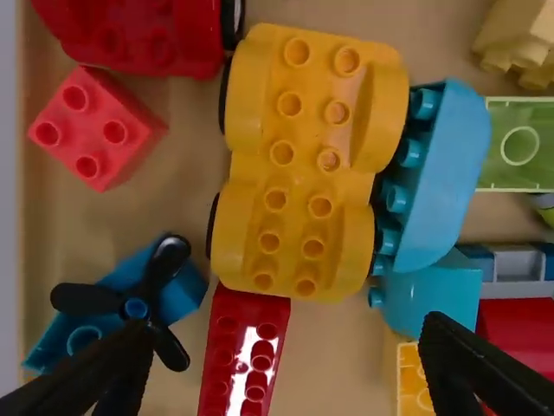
> What would it take, sideways and vertically, for the arm to point at the long red block @ (243, 355)? Reply in plain English.
Translate 0.7 inches to the left and 1.8 inches down.
> What distance is the black rotor @ (157, 277) from the robot's fingertips? Reply in plain English.
I estimate 2.6 inches.
> How far away does the curved blue block @ (446, 178) sit from the point where this was shot? Reply in plain English.
Roughly 4.4 inches.
> How far must I translate sideways so my jaws align with the curved blue block @ (446, 178)? Reply in plain English.
2.1 inches to the right, approximately.
> Estimate the distance between the camera and the long red block @ (243, 355). Reply in plain English.
5.7 inches or so.
> I'd like to know the vertical offset, gripper frame, from my fingers' line to the curved blue block @ (446, 178). Reply in plain English.
Looks like 1.3 inches up.
